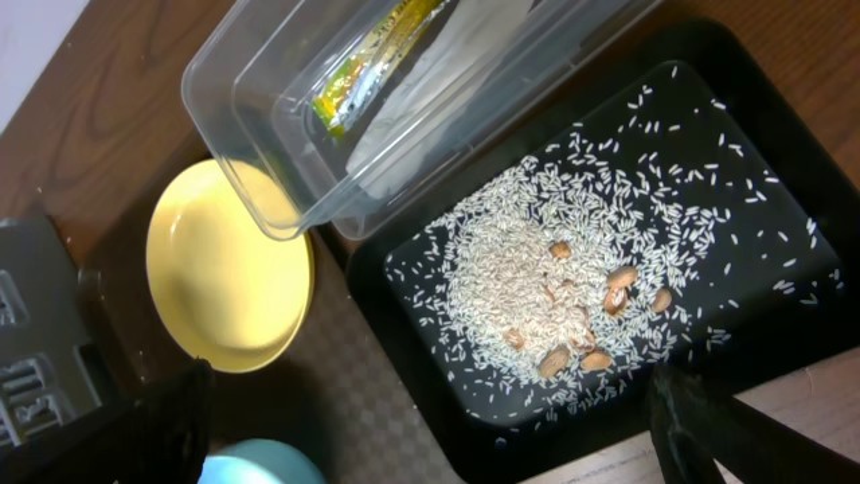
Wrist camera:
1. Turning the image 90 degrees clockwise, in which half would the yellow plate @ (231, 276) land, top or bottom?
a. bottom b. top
b.
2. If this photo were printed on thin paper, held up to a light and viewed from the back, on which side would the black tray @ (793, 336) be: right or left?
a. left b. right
a.
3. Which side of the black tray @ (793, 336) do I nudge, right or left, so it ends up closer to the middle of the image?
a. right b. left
a.
